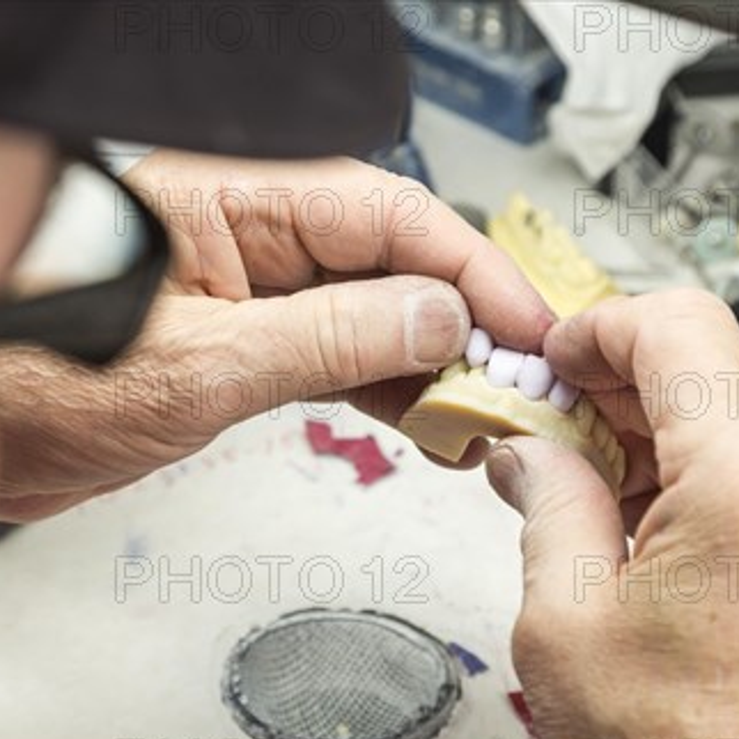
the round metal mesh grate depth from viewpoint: 746 millimeters
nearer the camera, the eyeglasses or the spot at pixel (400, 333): the eyeglasses
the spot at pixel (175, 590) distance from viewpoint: 786 millimeters
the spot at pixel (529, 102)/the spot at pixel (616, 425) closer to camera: the spot at pixel (616, 425)
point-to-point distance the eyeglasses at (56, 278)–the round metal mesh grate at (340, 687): 265 millimeters
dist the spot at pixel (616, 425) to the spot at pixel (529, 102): 334 millimeters
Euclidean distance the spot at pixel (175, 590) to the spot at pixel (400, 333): 145 millimeters
